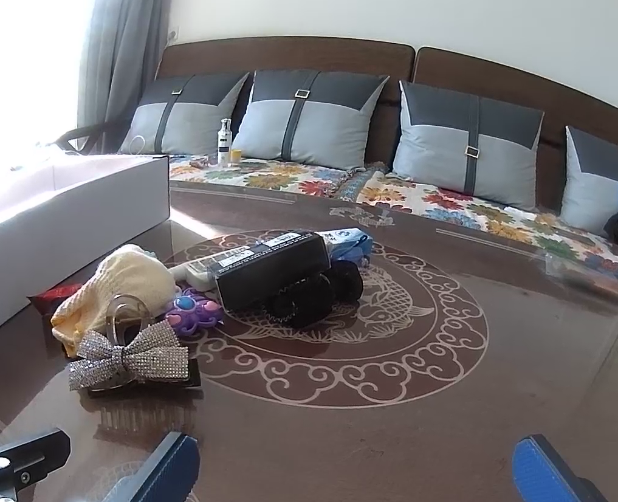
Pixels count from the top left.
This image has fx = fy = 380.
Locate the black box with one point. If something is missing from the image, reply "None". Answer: <274, 270>
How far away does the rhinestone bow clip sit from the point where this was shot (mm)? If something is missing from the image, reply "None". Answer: As far as I can tell, the rhinestone bow clip is 198 millimeters from the camera.
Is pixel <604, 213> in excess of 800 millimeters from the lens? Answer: yes
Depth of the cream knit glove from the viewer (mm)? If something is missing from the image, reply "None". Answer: The cream knit glove has a depth from the camera of 239 millimeters.
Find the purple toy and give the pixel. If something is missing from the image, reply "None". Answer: <194, 313>
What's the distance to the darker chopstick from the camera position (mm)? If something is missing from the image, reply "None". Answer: None
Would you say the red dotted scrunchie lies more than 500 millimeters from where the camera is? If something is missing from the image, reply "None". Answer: None
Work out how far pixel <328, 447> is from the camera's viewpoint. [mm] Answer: The camera is separated from pixel <328, 447> by 200 millimeters.
